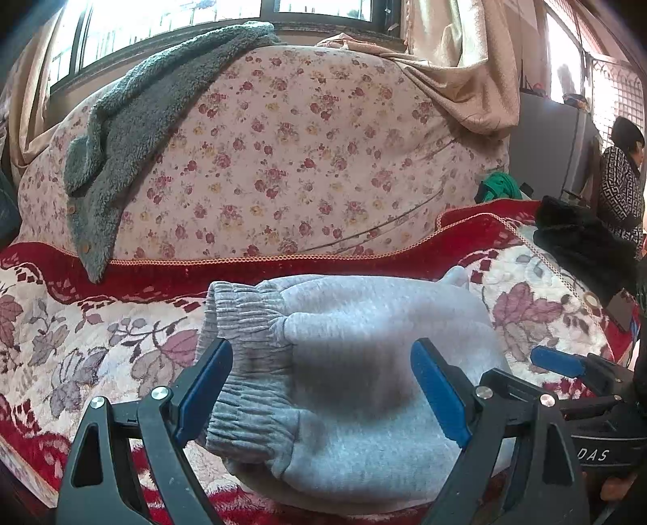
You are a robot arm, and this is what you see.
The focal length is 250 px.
In this photo, of point (339, 445) and point (209, 362), the one closer to the camera is point (209, 362).
Relative to the camera, point (415, 90) is deeper than point (398, 468) by 39 centimeters.
The camera is separated from point (196, 447) by 18 centimeters.
The distance between the lens and point (507, 125) is 43 centimeters.
